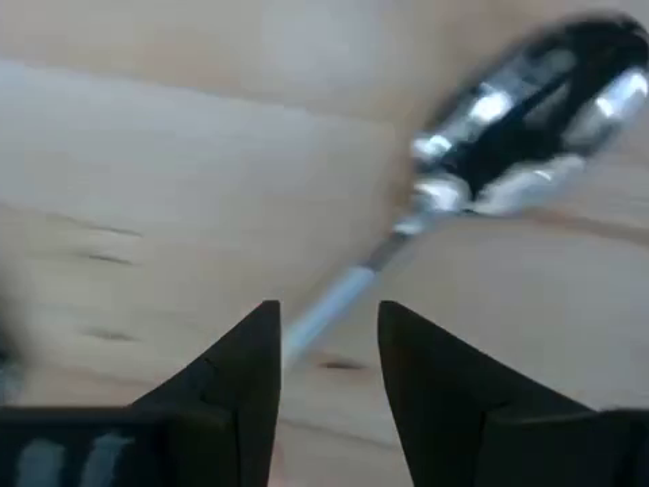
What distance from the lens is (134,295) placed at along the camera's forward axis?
14.0cm

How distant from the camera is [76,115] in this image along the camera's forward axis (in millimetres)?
128

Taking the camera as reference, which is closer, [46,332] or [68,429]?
[68,429]

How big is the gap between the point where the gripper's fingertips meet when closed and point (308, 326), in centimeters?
3.0

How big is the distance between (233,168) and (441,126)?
5.9 cm

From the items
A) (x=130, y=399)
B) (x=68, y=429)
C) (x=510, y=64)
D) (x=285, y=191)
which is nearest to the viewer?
(x=68, y=429)

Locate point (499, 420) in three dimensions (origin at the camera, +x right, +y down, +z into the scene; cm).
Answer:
(2.2, 2.3, 5.8)

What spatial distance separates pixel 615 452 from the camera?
0.040 m

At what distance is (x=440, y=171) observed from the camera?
0.117 meters

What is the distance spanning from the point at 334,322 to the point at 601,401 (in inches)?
3.25

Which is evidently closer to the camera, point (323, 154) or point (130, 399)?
point (323, 154)

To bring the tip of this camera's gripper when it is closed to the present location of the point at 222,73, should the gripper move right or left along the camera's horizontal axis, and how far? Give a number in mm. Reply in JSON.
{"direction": "left", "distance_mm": 31}

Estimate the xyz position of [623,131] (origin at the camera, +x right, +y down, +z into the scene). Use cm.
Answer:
(7.7, -2.9, 11.9)

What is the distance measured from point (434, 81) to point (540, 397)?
0.280 ft

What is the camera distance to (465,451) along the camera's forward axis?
0.214 feet

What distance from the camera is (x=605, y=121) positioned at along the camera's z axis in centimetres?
10.9

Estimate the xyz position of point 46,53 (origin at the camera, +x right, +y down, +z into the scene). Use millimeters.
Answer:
(-83, -57, 124)

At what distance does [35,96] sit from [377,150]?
0.105 metres

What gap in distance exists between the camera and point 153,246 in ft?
0.445

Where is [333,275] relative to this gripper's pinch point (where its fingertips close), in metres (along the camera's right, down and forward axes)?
(0.001, -0.010, 0.024)

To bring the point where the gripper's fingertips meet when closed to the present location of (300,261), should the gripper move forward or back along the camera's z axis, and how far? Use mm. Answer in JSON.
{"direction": "forward", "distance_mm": 24}

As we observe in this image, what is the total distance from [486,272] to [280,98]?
77 mm

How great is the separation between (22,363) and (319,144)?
0.131 meters

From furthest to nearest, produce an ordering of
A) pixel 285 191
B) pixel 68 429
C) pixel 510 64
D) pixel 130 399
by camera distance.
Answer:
pixel 130 399
pixel 285 191
pixel 510 64
pixel 68 429

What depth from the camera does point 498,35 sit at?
0.116m

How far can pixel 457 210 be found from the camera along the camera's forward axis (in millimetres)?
121

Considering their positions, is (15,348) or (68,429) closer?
(68,429)
